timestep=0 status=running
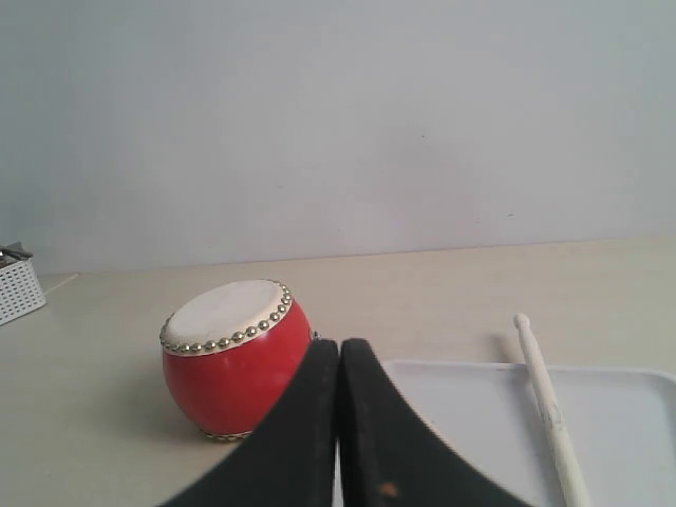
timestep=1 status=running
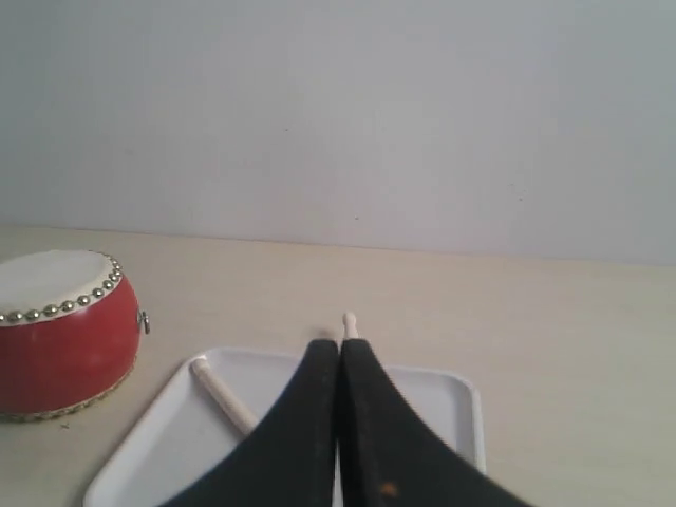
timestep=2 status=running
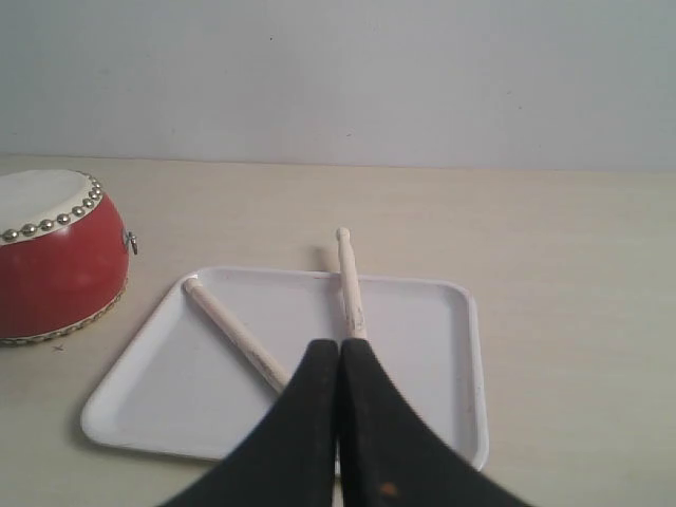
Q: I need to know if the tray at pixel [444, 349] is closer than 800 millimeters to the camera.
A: Yes
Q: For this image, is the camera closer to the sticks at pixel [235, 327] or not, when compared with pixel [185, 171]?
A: Yes
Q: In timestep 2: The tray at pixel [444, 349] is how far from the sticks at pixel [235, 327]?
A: 164 millimeters
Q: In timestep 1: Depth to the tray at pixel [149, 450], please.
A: 387 millimeters
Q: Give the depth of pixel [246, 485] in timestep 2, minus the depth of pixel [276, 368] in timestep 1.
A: -403 millimeters
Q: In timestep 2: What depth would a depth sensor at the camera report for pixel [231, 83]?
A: 644 millimeters
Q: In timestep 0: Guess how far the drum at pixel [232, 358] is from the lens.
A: 393 millimeters
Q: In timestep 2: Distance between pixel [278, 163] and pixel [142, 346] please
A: 351 millimeters
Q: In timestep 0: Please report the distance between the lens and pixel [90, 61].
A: 774 millimeters
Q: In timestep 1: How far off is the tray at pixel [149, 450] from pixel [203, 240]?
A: 377 millimeters
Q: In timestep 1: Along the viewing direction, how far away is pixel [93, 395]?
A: 409 millimeters
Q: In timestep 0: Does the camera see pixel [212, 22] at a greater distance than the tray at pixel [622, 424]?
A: Yes
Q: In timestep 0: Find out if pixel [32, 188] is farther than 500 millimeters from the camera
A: Yes
